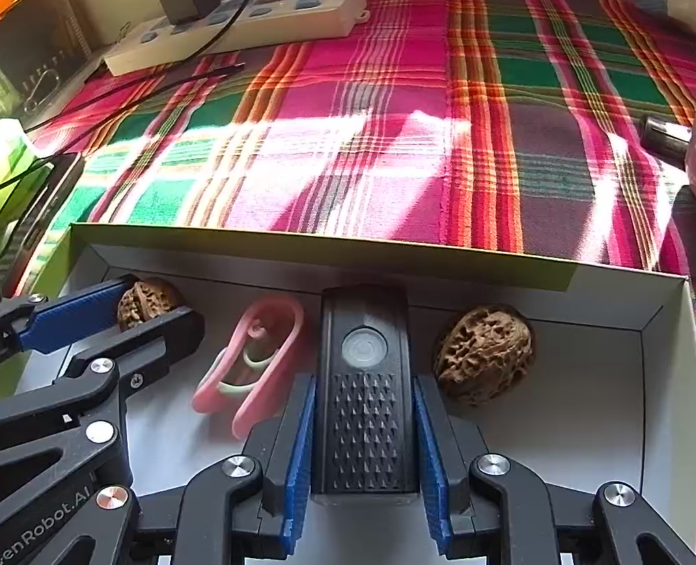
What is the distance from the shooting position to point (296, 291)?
15.3cm

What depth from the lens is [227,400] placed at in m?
0.131

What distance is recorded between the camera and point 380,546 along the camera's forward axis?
0.107 metres

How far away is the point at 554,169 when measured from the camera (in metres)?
0.172

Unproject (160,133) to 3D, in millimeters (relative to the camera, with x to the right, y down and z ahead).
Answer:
(-126, -100, 250)

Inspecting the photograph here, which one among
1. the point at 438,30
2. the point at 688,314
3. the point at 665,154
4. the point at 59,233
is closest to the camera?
the point at 688,314

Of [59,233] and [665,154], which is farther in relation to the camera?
[59,233]

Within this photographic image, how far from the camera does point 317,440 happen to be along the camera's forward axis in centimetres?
10.4

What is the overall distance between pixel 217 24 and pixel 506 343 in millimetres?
328

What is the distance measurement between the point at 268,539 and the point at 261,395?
2.41 inches

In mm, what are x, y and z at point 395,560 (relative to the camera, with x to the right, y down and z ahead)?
(13, 82, 104)

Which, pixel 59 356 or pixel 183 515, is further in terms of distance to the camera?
pixel 59 356

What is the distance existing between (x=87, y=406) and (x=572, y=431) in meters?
0.142

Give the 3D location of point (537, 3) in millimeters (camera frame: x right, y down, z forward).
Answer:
(161, -241, 275)

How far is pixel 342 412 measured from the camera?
0.353 ft

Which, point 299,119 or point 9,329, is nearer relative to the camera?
point 9,329

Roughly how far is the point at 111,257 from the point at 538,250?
0.188 meters

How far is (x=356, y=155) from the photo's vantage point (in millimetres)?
196

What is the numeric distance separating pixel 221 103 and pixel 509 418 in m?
0.246

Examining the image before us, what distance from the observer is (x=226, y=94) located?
0.838 ft

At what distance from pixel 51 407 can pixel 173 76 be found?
30.4 centimetres

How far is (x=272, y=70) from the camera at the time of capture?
0.261 metres

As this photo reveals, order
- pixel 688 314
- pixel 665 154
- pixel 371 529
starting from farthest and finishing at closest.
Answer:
1. pixel 665 154
2. pixel 371 529
3. pixel 688 314
